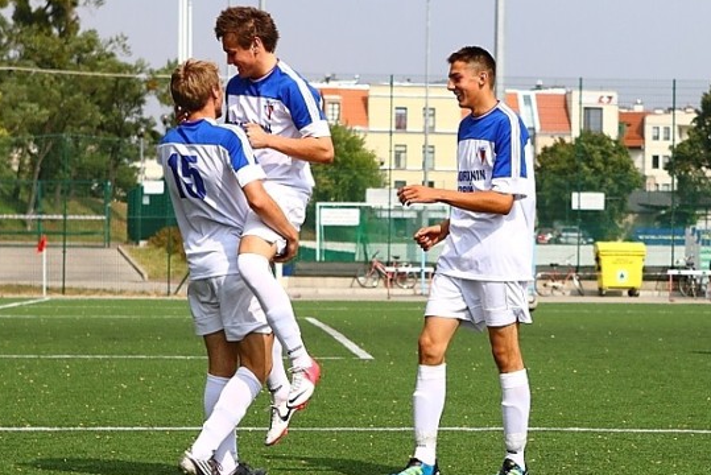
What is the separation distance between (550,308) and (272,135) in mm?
26362

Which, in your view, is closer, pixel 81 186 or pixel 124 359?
pixel 124 359

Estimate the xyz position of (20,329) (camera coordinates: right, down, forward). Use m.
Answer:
(-4.44, 1.21, 23.07)

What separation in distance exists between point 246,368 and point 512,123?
5.59 ft

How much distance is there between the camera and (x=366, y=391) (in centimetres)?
1375

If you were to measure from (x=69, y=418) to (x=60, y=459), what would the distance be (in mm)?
2297

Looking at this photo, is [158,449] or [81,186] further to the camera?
[81,186]

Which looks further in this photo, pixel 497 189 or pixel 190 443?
pixel 190 443

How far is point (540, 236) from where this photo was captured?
47066 mm

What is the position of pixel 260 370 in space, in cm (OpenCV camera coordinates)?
(-45, 62, 817)

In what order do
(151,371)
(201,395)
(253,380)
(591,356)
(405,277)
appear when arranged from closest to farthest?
1. (253,380)
2. (201,395)
3. (151,371)
4. (591,356)
5. (405,277)

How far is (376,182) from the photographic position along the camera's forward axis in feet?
165

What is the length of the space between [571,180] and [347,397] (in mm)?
35390

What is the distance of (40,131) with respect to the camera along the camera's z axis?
77.3 metres

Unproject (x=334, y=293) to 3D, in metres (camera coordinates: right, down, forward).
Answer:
(-0.51, 1.35, 41.93)

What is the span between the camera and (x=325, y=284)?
44.3m

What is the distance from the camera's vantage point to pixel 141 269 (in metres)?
46.6

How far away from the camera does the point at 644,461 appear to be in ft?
29.9

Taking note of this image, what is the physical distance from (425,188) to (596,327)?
1802 cm

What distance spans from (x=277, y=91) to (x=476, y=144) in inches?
38.8

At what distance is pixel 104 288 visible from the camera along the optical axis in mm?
40834

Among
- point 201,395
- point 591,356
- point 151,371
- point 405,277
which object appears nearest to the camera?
point 201,395

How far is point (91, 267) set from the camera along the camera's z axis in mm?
48618
